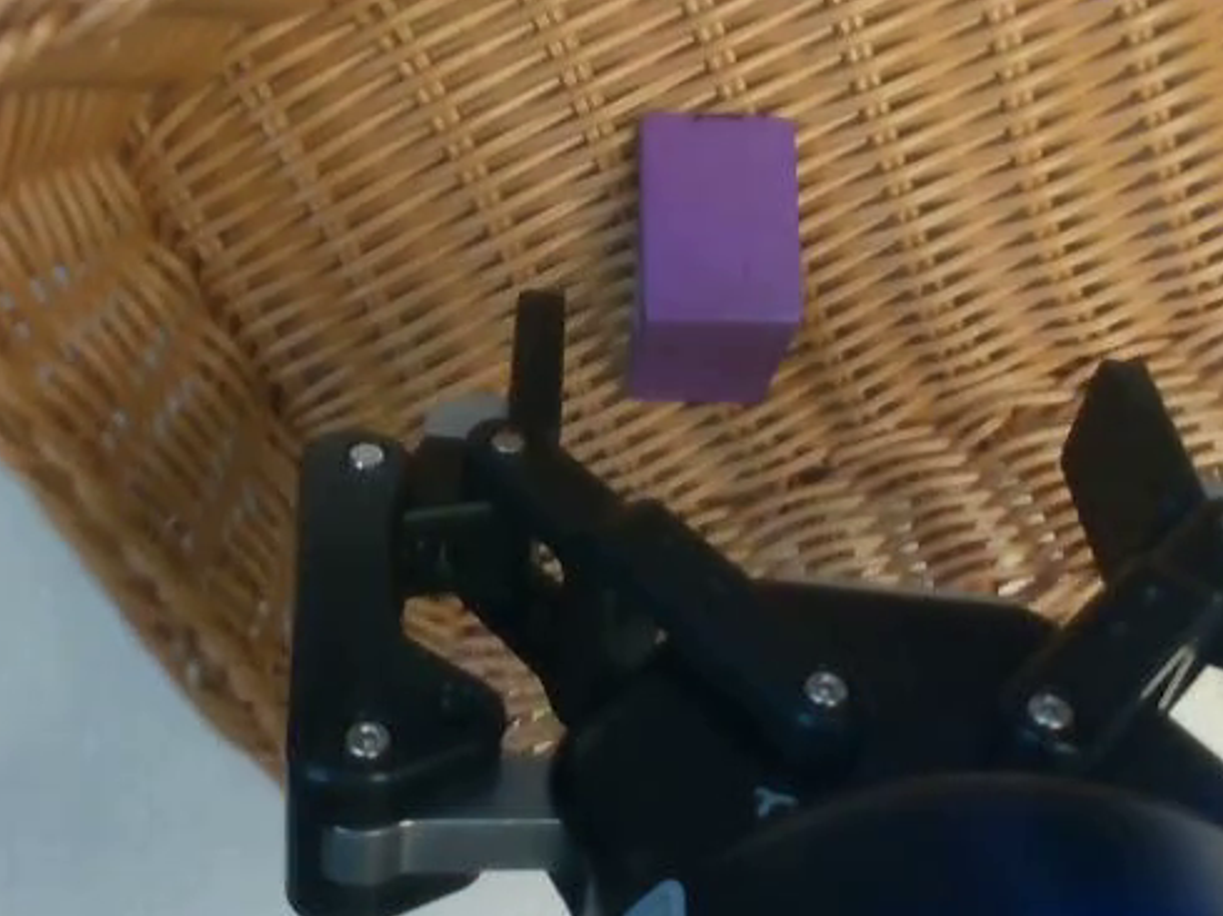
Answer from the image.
Based on the photo, the length of the purple triangular block is estimated at 2.3 inches.
The physical width of the purple triangular block comes out to 1.2 inches.
The range from the camera to the purple triangular block is 11.3 inches.
